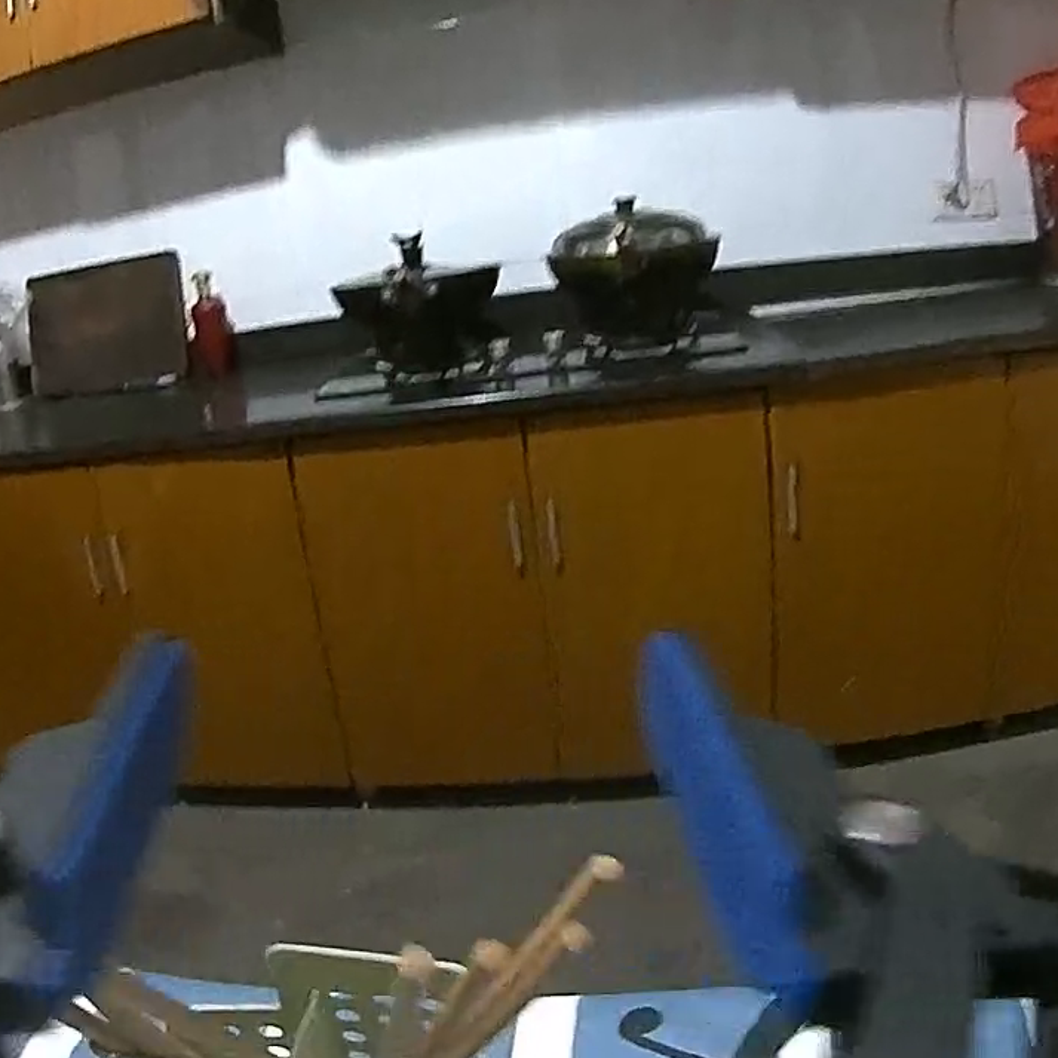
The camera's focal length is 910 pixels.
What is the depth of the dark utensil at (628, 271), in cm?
160.4
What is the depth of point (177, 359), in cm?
200.7
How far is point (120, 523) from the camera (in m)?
1.548
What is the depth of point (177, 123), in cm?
197.2
